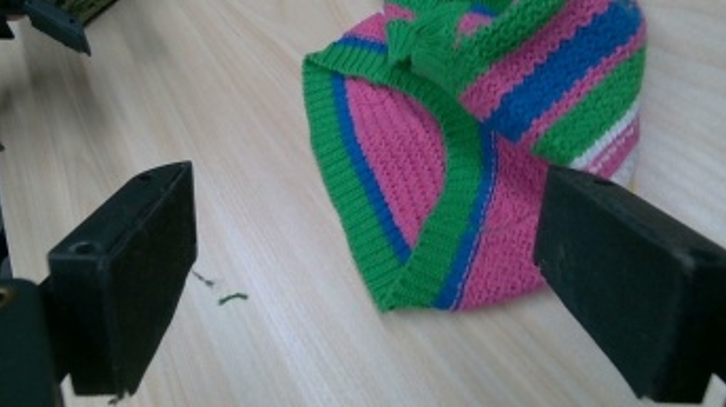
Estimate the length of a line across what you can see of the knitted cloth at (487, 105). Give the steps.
Actual size: about 14.7 cm
Endpoints: (307, 105), (636, 105)
Size in the image = 636 - 307 = 329 px
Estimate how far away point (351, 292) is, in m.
0.201
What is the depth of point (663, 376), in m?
0.065
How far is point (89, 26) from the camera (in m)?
0.378
